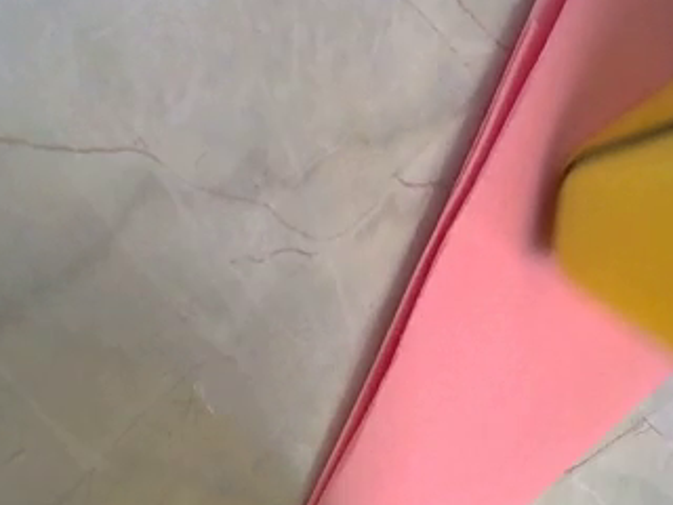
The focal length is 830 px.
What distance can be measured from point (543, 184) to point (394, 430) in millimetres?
37

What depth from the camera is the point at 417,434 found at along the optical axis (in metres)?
0.10

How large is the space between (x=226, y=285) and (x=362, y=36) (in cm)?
2.8

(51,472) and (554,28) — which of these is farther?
(554,28)

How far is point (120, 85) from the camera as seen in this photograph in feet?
0.22

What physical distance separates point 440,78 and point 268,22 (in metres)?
0.02

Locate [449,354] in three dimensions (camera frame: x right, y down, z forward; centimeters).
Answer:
(1.4, 1.3, 10.1)

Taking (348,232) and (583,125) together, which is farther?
(583,125)

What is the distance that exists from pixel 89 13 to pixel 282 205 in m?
0.03

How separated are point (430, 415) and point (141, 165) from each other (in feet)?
0.17

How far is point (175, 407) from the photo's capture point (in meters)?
0.08

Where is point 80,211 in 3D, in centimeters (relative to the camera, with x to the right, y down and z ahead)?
(-2.1, -0.3, 6.6)

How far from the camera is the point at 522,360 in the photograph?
0.11 metres

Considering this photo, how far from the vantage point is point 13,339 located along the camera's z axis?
65mm

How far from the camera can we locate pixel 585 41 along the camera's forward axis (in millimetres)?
106

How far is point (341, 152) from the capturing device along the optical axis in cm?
8.3

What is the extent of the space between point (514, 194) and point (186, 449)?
51 mm

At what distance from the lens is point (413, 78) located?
87mm

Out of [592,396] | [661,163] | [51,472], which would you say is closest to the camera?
[51,472]

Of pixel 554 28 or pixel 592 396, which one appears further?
pixel 592 396

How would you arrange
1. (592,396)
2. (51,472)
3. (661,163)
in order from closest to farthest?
(51,472) → (661,163) → (592,396)

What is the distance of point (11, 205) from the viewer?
62mm

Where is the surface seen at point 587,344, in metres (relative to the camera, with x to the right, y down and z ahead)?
(0.037, 0.014, 0.123)
